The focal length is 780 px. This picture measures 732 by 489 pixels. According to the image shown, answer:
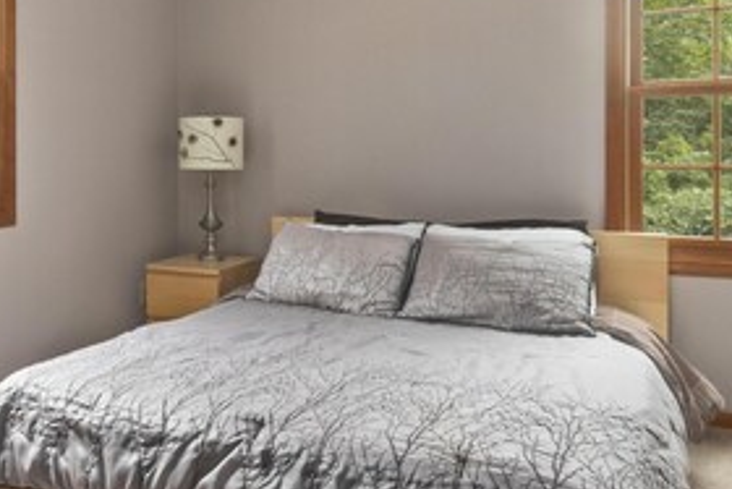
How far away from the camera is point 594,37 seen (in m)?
3.78

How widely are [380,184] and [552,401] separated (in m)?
2.15

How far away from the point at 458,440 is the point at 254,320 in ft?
4.15

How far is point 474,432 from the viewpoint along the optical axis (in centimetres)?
190

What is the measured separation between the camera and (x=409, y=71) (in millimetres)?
4046

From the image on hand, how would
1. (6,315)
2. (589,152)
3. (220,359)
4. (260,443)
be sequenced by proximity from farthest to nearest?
(589,152)
(6,315)
(220,359)
(260,443)

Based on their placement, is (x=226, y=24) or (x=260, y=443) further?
(x=226, y=24)

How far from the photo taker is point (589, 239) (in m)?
3.49

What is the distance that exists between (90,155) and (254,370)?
195cm

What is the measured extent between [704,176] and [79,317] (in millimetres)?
2963

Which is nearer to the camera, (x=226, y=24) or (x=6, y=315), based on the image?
(x=6, y=315)

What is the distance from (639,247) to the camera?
366 centimetres

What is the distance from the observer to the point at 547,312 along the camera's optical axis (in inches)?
118

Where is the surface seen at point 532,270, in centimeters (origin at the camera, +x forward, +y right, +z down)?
(311, 58, 9)

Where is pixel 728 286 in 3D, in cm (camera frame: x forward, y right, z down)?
(373, 148, 16)

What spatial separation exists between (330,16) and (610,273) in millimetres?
1855

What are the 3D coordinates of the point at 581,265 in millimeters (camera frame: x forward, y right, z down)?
(3204, 779, 66)

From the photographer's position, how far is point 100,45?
374cm

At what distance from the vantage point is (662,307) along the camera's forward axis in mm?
3637

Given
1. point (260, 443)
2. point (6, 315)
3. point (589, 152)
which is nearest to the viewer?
point (260, 443)

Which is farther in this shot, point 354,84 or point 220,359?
point 354,84

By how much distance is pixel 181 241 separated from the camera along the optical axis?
4560 mm

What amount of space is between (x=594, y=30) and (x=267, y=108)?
1.66 m
